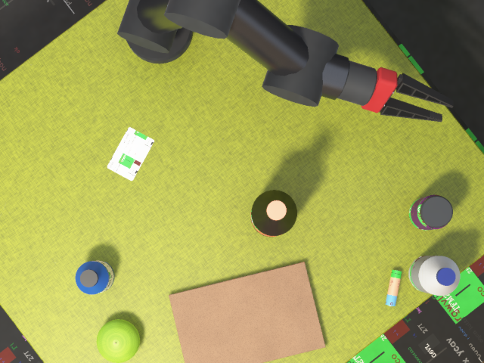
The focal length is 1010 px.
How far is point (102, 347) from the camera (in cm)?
178.1
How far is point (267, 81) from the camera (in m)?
1.619
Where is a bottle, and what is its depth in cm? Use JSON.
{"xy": [94, 277], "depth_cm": 173.1}
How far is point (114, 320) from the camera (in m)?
1.805
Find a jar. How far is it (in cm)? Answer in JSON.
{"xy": [430, 212], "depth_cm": 173.9}
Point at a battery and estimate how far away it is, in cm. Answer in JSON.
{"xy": [393, 287], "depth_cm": 183.1}
